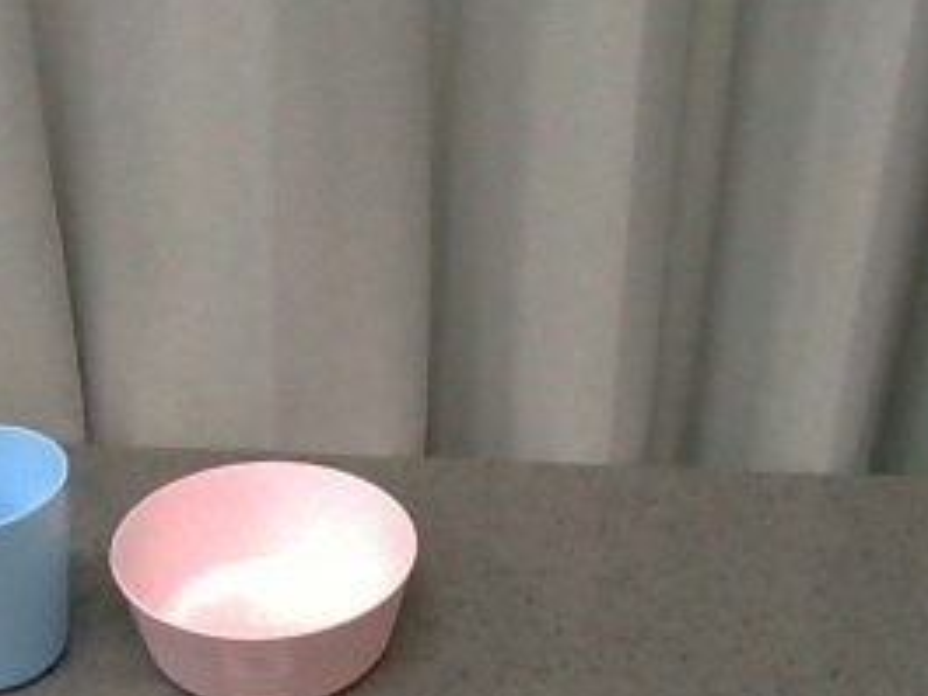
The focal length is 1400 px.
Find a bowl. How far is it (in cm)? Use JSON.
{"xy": [260, 571], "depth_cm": 60.6}
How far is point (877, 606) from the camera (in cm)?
59.0
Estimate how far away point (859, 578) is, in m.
0.609
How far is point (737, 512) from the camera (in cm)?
65.9
